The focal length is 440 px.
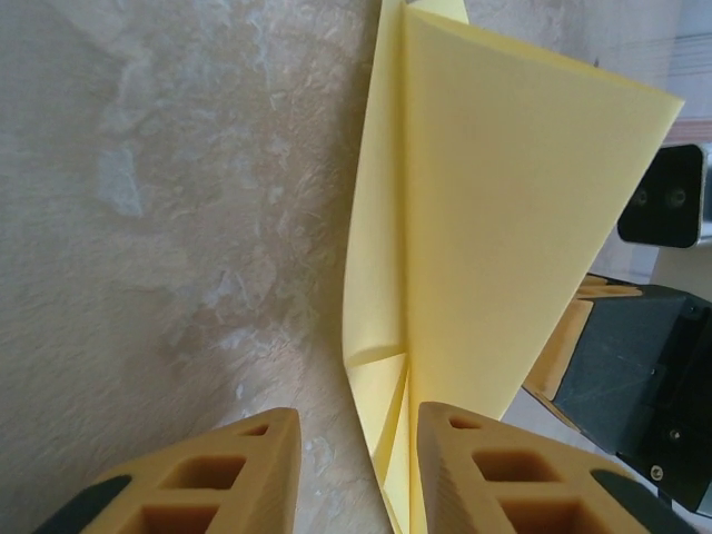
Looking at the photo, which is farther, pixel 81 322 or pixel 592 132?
pixel 592 132

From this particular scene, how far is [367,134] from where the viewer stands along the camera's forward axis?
0.12 m

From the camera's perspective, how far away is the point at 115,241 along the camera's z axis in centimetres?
7.3

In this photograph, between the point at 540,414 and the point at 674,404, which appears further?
the point at 540,414

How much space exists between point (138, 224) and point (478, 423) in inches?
2.78

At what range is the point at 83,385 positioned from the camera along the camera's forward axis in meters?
0.07

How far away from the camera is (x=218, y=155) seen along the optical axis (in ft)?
0.28

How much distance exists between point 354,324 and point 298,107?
0.06m

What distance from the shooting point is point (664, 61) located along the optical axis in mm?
493

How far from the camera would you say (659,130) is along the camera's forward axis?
9.7 centimetres

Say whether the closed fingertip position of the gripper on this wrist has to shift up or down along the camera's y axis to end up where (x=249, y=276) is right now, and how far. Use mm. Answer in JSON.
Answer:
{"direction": "up", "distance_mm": 32}

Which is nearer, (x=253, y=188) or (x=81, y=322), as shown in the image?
(x=81, y=322)

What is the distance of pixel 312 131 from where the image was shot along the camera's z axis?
102 millimetres

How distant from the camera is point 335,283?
0.12 meters

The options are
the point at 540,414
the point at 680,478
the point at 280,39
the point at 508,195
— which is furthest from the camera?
the point at 540,414

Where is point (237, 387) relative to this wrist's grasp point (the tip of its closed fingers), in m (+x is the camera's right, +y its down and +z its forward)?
(-0.027, -0.006, 0.004)

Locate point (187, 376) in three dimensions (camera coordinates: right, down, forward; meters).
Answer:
(-0.033, 0.023, 0.088)

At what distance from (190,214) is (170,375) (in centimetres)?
3.2

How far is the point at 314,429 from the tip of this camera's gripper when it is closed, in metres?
0.03

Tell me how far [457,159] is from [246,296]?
0.211 ft

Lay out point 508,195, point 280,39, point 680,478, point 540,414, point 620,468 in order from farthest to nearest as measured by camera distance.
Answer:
point 540,414, point 680,478, point 508,195, point 280,39, point 620,468

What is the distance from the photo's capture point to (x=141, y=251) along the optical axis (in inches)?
3.00

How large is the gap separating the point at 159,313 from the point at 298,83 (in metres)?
0.06

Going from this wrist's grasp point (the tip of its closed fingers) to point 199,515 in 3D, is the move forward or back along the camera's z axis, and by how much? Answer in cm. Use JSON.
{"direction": "back", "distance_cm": 3.5}

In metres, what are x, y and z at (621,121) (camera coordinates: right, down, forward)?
(0.062, -0.033, 0.098)

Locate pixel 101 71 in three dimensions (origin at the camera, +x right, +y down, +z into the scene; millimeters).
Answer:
(-39, -30, 67)

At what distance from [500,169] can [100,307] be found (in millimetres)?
94
